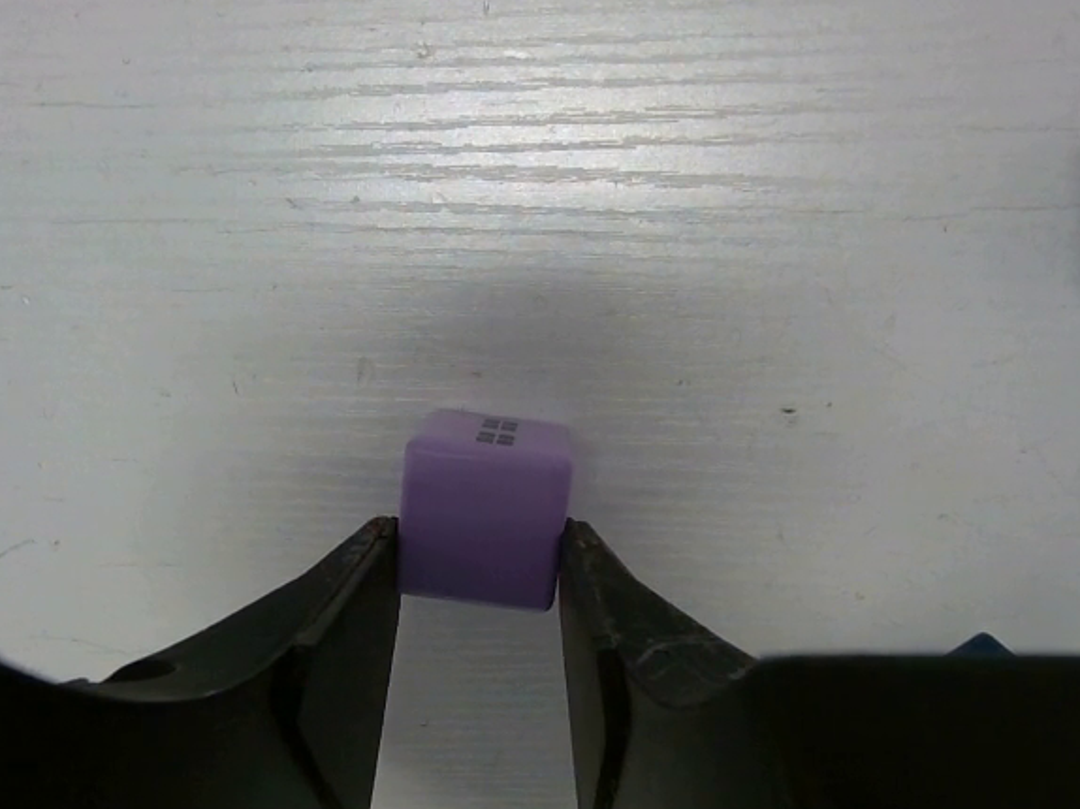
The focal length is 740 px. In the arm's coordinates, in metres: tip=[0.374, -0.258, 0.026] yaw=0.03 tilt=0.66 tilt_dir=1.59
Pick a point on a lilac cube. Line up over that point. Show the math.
Lilac cube: at (488, 475)
Spot straight below the gripper: (478, 536)
Gap right in the picture ~ 0.003 m
Gap up in the picture ~ 0.017 m
Picture right, in the arm's axes = (cos(yaw), sin(yaw)) = (cos(0.03), sin(0.03)) = (1.000, 0.030)
Picture up, in the arm's axes = (-sin(yaw), cos(yaw)) = (-0.030, 1.000)
Move = gap right * picture right + gap up * picture up = 0.003 * (1.000, 0.030) + 0.017 * (-0.030, 1.000) = (0.002, 0.017) m
New position = tip + move = (0.374, -0.258) + (0.002, 0.017) = (0.376, -0.241) m
Length of the move = sqrt(0.002**2 + 0.017**2) = 0.017 m
Lined up already (within 0.02 m)? 0.017 < 0.02, so yes
